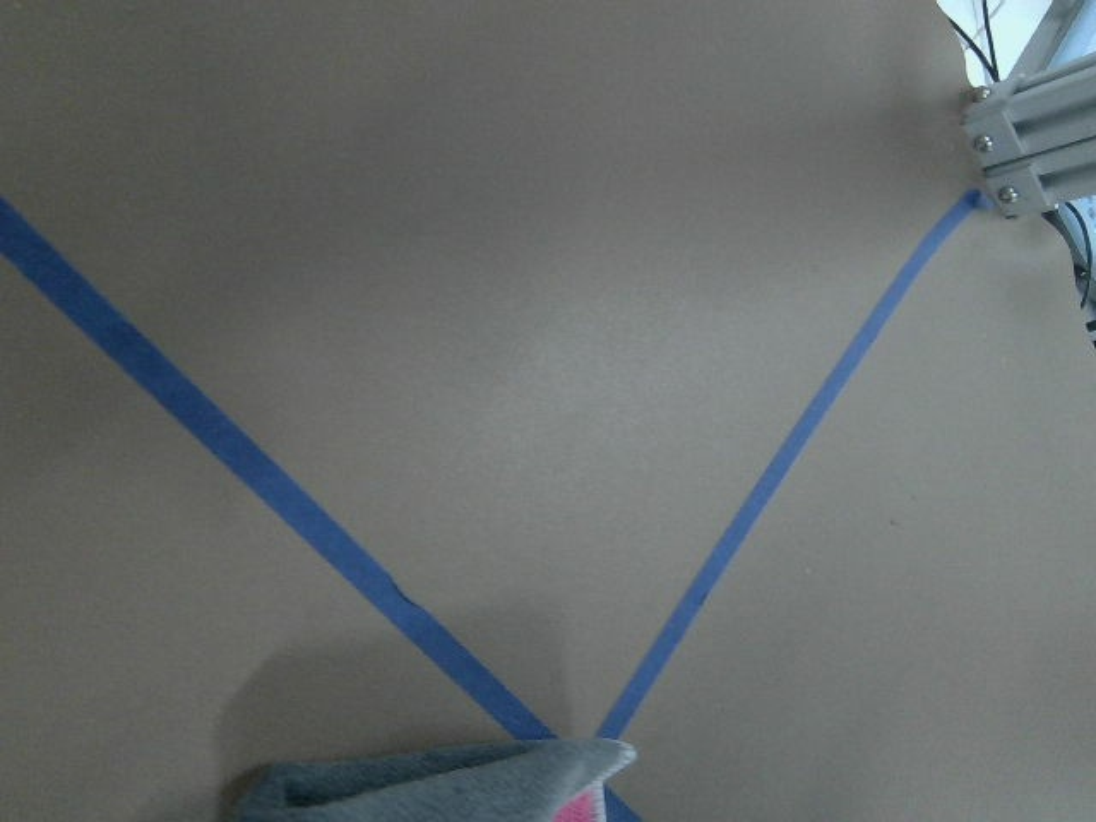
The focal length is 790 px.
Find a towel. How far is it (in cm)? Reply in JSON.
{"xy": [511, 780], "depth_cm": 25.0}
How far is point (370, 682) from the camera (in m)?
0.245
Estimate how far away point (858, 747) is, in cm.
36.1
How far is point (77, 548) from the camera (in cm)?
20.6
